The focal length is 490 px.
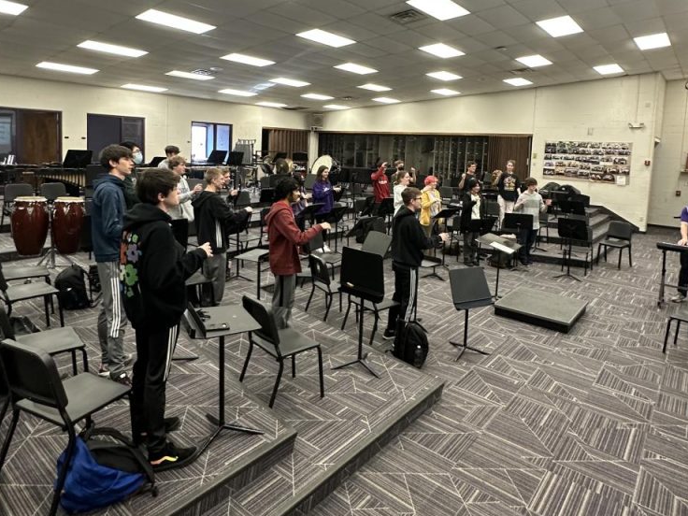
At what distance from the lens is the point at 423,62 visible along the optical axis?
10.2 meters

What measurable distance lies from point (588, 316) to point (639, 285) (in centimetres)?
216

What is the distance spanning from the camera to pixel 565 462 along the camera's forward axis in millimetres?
3275

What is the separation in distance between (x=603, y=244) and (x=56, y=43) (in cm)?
1042

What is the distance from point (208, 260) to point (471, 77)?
8.95 meters

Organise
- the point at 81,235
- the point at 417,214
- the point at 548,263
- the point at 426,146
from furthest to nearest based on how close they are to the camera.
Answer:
the point at 426,146 → the point at 548,263 → the point at 81,235 → the point at 417,214

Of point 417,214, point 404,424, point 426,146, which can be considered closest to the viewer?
point 404,424

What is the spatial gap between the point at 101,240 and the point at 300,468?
6.79 ft

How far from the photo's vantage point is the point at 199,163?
609 inches

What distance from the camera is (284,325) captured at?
4293 mm

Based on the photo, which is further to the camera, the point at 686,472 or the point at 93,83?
the point at 93,83

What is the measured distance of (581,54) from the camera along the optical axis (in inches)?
375

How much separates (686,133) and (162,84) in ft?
46.2

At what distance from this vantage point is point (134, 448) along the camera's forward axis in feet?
8.30

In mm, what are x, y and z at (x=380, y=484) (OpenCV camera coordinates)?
(230, 1408, 3040)

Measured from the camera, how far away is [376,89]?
13.9 meters

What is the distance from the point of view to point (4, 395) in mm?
3396

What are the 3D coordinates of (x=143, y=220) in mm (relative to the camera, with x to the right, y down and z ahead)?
(-964, -182, 2383)

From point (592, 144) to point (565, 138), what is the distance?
0.73m

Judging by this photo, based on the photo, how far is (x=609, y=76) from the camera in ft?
38.8

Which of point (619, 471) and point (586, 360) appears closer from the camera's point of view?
point (619, 471)

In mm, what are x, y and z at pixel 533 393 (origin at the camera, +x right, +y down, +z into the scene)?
(1630, 1163, 4185)

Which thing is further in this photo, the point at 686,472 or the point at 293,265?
the point at 293,265
